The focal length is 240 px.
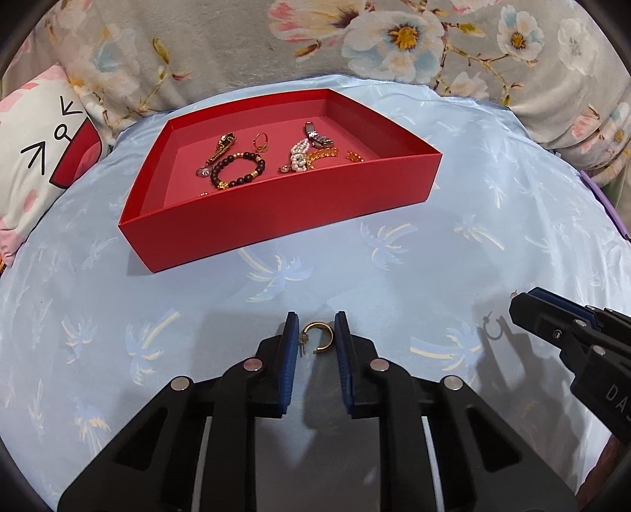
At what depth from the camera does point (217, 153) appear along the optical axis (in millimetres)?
248

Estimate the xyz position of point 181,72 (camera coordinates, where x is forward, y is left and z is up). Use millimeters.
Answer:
(321, 267, 365)

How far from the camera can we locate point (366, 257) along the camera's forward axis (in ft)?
0.53

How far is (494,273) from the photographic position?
15.0 cm

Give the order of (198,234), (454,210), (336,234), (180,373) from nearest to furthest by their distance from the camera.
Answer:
(180,373)
(198,234)
(336,234)
(454,210)

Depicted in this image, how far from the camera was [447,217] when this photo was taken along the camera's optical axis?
0.623 ft

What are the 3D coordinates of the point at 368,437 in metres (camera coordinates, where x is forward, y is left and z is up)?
(0.089, -0.025, -0.086)

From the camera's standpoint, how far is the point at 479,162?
0.25 meters

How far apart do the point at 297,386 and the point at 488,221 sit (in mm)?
214

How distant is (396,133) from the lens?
208mm

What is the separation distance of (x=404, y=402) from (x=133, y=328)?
0.16m

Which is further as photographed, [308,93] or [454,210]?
[308,93]

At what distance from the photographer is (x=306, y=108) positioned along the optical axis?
0.32 metres

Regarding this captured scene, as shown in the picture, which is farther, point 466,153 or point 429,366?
point 466,153

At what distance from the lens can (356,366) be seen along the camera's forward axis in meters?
0.08

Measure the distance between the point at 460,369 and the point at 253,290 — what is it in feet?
0.43

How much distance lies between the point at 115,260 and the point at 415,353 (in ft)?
0.77
